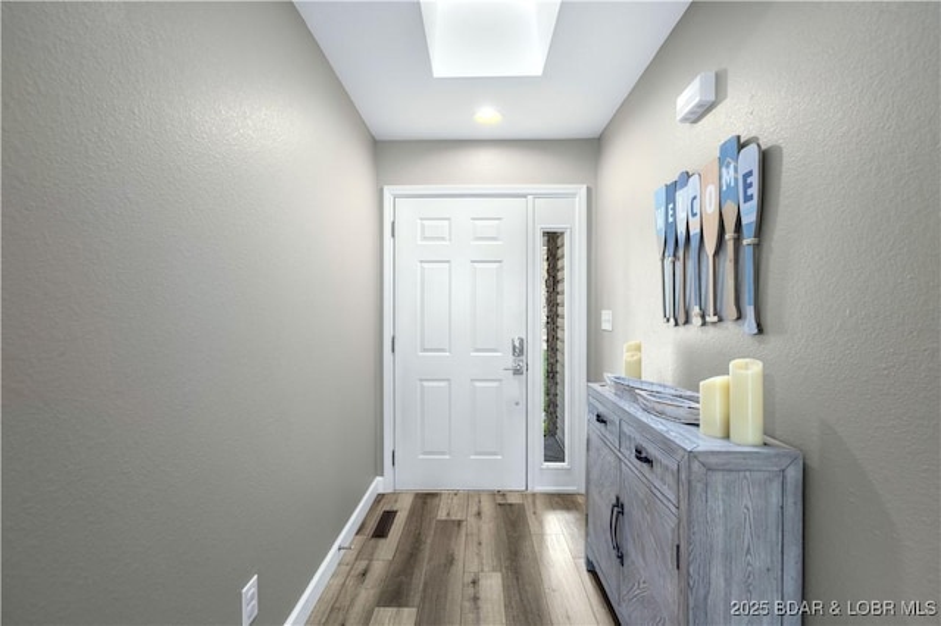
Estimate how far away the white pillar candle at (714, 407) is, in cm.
130.2
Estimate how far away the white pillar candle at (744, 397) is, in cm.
122.4
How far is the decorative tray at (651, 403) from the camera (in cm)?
160.5
